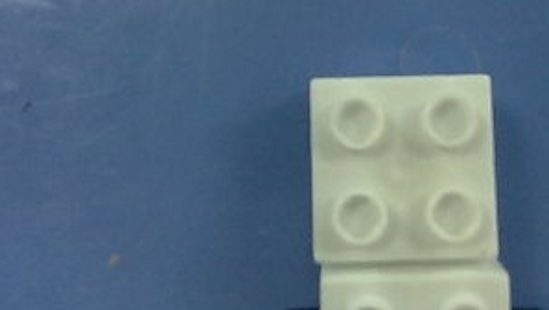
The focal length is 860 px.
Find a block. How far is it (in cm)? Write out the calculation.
Location: (406, 192)
Endpoints: (401, 78), (405, 261)
Size in the image = √((405 - 401)² + (261 - 78)²) = 183 px
Actual size ≈ 3.2 cm
Distance = focal length · actual size / size in the image = 860 · 3.2 / 183 = 15.0 cm
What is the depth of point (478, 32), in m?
0.17
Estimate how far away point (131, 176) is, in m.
0.17
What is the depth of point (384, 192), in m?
0.15
